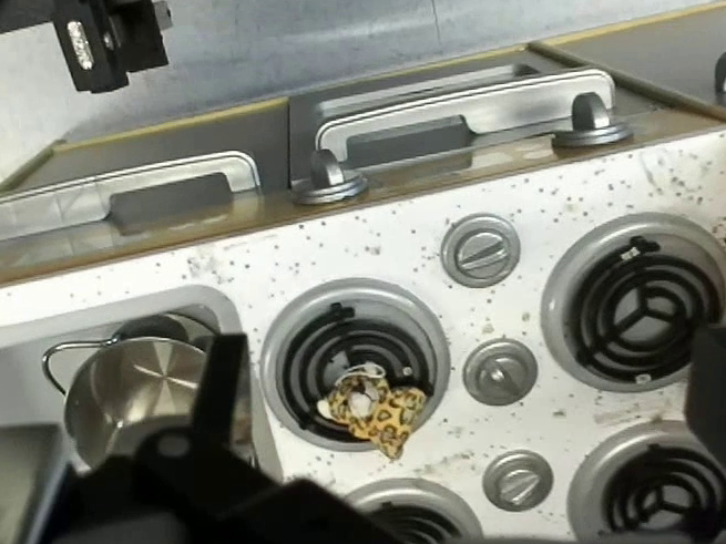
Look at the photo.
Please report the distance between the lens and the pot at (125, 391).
58.0 cm.

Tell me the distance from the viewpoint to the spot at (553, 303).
55.2 cm.

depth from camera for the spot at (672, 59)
72.9 cm.

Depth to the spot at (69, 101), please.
102.2 cm.

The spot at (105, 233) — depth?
59.2 cm.

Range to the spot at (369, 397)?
55.5 cm.

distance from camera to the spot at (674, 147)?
52.5 cm.

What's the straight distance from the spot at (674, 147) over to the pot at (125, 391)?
40.8 cm.

